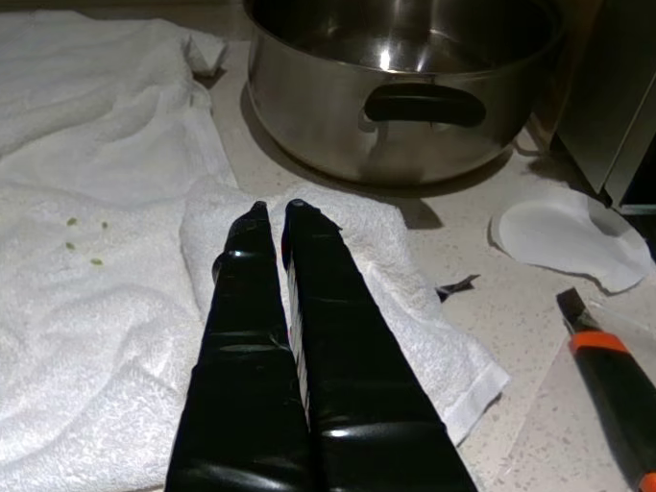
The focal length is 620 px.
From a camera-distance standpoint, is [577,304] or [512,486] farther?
[577,304]

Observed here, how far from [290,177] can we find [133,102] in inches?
6.71

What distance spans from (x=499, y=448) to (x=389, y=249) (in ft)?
0.42

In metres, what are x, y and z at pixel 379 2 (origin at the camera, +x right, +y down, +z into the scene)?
(0.048, -0.237, 0.612)

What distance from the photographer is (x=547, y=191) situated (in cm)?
53.2

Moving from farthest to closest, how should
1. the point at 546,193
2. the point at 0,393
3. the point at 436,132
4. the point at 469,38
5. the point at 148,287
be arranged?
the point at 469,38, the point at 546,193, the point at 436,132, the point at 148,287, the point at 0,393

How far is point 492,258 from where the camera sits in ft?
1.55

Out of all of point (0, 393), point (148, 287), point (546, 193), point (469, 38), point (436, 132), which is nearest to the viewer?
point (0, 393)

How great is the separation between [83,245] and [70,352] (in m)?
0.09

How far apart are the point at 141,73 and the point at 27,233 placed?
223mm

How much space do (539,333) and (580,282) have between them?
0.06 m

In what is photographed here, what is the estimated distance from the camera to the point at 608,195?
0.50 meters

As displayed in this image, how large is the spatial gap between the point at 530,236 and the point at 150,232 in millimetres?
287

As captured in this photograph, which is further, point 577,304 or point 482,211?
point 482,211

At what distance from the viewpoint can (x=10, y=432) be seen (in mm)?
313

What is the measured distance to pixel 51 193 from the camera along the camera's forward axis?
1.489 feet

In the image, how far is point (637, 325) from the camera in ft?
1.46

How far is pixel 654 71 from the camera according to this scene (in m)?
0.44

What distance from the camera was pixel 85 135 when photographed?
0.52 metres

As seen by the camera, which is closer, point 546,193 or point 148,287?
point 148,287

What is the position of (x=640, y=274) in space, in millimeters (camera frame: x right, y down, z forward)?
(220, 21, 474)

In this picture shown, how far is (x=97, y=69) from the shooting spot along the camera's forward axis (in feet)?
1.88

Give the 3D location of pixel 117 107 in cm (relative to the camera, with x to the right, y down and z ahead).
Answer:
(-19.5, -12.8, 54.7)
